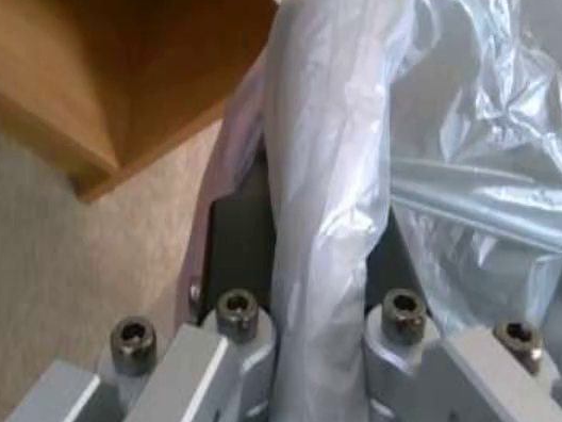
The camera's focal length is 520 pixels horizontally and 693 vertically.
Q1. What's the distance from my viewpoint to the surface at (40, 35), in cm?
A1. The camera is 41.3cm from the surface at (40, 35).

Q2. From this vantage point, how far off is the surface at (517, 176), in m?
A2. About 0.180m.

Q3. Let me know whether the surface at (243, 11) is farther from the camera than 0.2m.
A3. yep

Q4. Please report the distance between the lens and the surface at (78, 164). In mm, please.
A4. It's roughly 461mm from the lens.

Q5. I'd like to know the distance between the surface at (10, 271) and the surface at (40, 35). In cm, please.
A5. Approximately 15.1cm.

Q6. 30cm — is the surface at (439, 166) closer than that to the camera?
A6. yep

